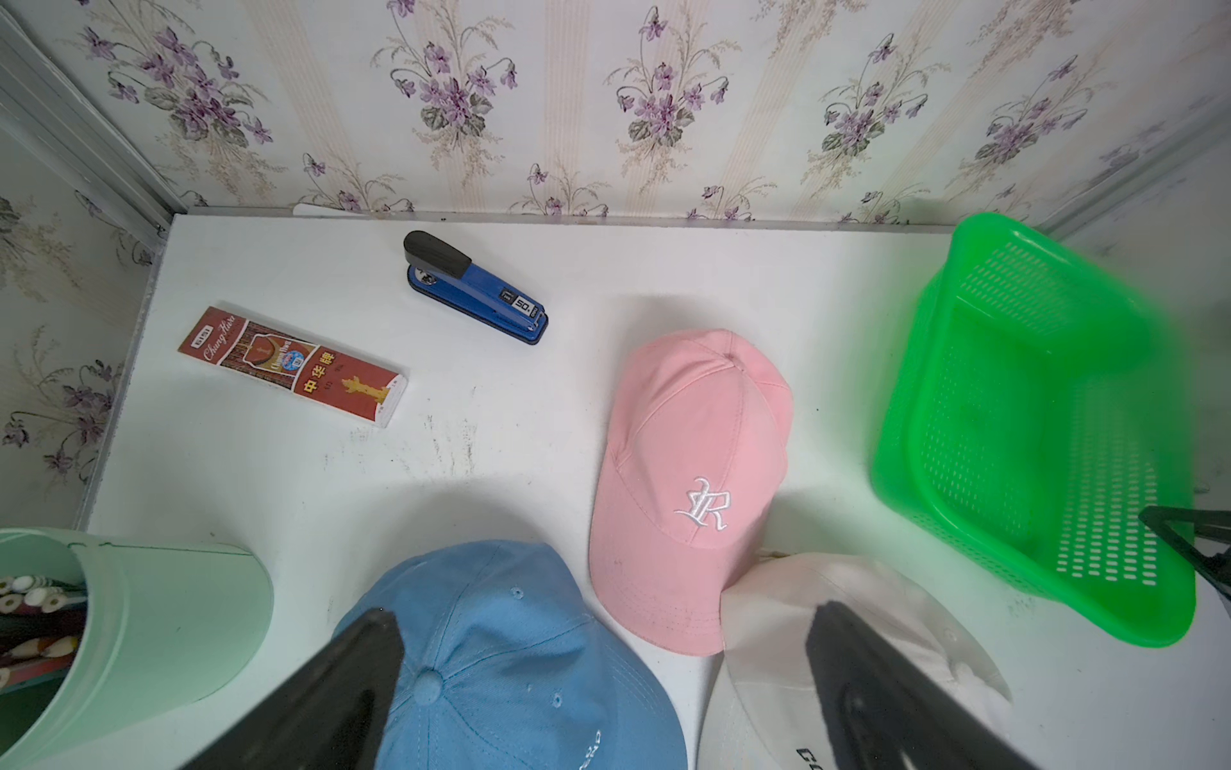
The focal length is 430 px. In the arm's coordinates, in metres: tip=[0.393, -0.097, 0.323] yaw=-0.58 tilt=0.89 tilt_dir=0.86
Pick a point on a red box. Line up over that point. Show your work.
Red box: pixel (292, 364)
Spot straight below the gripper: (557, 594)
Error right in the image ≈ -0.250 m
Error up in the image ≈ 0.183 m
Image right, in the arm's axes = (cos(yaw), sin(yaw)) = (cos(-0.58), sin(-0.58)) = (0.836, -0.548)
Image up, in the arm's axes = (-sin(yaw), cos(yaw)) = (0.548, 0.836)
Move = error right * image right + error up * image up = -0.250 * (0.836, -0.548) + 0.183 * (0.548, 0.836) = (-0.109, 0.290) m
New position = tip + move = (0.393, -0.097) + (-0.109, 0.290) = (0.284, 0.193) m
Length of the move = sqrt((-0.109)^2 + 0.290^2) = 0.310 m
Lined up to begin with (within 0.02 m)? 0.310 >= 0.02, so no
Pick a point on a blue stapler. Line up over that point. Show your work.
Blue stapler: pixel (476, 287)
Spot straight below the gripper: (557, 594)
Error right in the image ≈ -0.088 m
Error up in the image ≈ 0.257 m
Image right, in the arm's axes = (cos(yaw), sin(yaw)) = (cos(-0.58), sin(-0.58)) = (0.836, -0.548)
Image up, in the arm's axes = (-sin(yaw), cos(yaw)) = (0.548, 0.836)
Move = error right * image right + error up * image up = -0.088 * (0.836, -0.548) + 0.257 * (0.548, 0.836) = (0.067, 0.263) m
New position = tip + move = (0.393, -0.097) + (0.067, 0.263) = (0.460, 0.166) m
Length of the move = sqrt(0.067^2 + 0.263^2) = 0.271 m
Lined up to begin with (within 0.02 m)? 0.271 >= 0.02, so no
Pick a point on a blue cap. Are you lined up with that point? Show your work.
Blue cap: pixel (507, 654)
Spot straight below the gripper: (557, 594)
Error right in the image ≈ -0.031 m
Error up in the image ≈ -0.031 m
Image right, in the arm's axes = (cos(yaw), sin(yaw)) = (cos(-0.58), sin(-0.58)) = (0.836, -0.548)
Image up, in the arm's axes = (-sin(yaw), cos(yaw)) = (0.548, 0.836)
Move = error right * image right + error up * image up = -0.031 * (0.836, -0.548) + (-0.031) * (0.548, 0.836) = (-0.043, -0.009) m
New position = tip + move = (0.393, -0.097) + (-0.043, -0.009) = (0.350, -0.106) m
Length of the move = sqrt((-0.043)^2 + (-0.009)^2) = 0.044 m
Lined up (within 0.02 m)? 0.044 >= 0.02, so no
